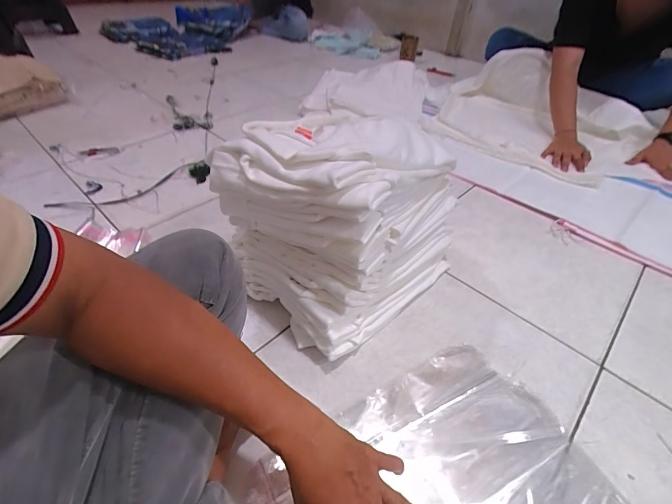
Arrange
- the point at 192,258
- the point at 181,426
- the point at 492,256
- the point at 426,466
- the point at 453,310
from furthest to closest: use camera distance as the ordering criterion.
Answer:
the point at 492,256, the point at 453,310, the point at 426,466, the point at 192,258, the point at 181,426

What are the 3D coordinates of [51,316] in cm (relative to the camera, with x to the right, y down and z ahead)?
(-21.2, 4.8, 26.3)

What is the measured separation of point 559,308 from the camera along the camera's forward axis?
2.091 ft

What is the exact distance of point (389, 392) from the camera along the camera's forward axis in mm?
511

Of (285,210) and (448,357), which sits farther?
(448,357)

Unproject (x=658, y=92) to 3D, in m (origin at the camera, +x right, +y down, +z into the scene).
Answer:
(1.044, -0.517, 1.145)

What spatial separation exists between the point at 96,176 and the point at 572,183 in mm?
1249

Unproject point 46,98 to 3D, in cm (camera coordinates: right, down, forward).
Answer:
(-96.6, -51.1, 118.0)

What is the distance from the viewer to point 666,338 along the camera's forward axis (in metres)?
0.60

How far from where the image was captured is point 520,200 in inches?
35.14

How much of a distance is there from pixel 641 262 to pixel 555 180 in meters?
0.31

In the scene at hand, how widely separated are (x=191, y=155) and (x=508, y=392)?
0.92 metres

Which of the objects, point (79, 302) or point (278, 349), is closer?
point (79, 302)

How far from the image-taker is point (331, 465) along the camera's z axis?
0.31 meters

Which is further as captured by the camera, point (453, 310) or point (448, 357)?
point (453, 310)

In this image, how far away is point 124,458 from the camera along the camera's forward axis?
1.003ft

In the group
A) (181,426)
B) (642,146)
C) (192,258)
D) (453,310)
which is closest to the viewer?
(181,426)

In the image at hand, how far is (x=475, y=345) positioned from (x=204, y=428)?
16.59 inches

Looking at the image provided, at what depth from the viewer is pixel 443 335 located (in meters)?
0.58

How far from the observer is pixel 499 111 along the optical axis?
4.182 ft

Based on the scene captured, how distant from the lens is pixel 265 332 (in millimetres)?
569

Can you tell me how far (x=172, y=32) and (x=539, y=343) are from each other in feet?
7.05

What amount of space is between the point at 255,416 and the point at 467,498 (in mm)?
298
